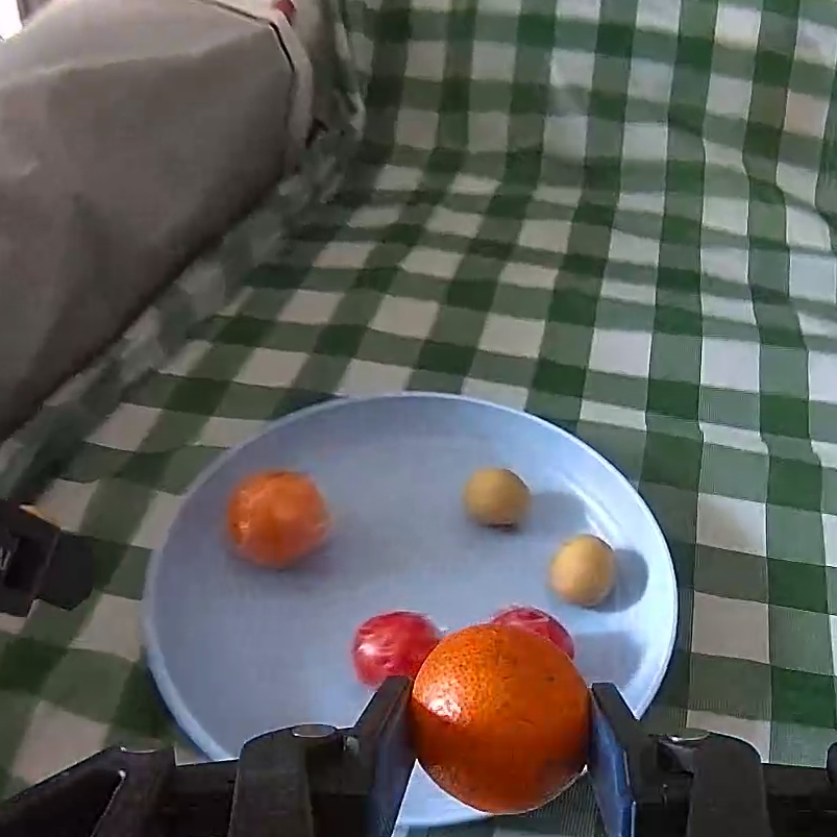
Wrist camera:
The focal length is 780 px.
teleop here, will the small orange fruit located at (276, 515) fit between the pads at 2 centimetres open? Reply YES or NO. NO
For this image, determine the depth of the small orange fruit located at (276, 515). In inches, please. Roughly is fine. ~11 inches
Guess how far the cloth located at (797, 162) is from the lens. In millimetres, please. ~522 millimetres
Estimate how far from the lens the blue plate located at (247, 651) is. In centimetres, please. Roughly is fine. ~28 centimetres
